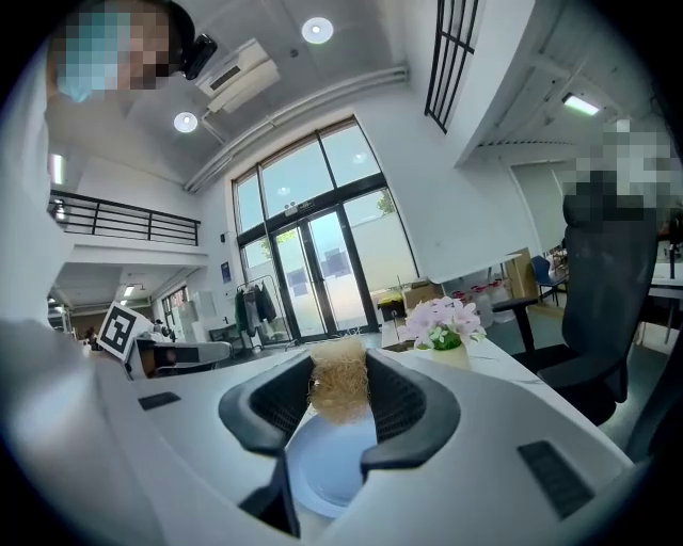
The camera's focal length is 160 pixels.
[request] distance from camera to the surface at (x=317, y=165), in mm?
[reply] Approx. 3022 millimetres.
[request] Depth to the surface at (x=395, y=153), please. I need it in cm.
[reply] Approx. 233.4 centimetres.
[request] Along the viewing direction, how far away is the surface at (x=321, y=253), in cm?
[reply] Approx. 296.9 centimetres.
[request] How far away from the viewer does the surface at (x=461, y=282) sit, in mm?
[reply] Approx. 1771 millimetres.
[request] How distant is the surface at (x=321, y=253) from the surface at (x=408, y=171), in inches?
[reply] Approx. 81.9 inches.
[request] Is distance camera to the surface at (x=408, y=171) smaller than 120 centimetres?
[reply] Nope.
